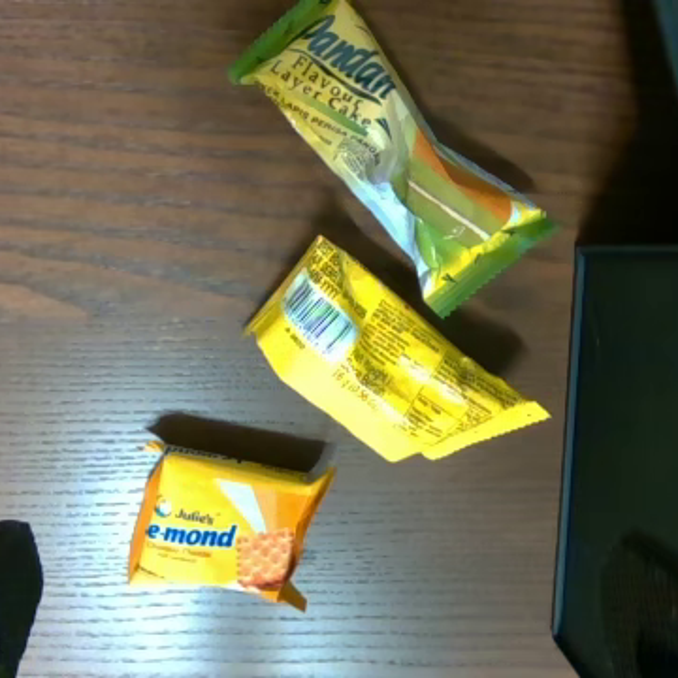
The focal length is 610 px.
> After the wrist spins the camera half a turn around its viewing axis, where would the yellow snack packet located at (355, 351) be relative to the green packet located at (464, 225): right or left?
right
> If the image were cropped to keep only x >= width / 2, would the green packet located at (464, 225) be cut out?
no
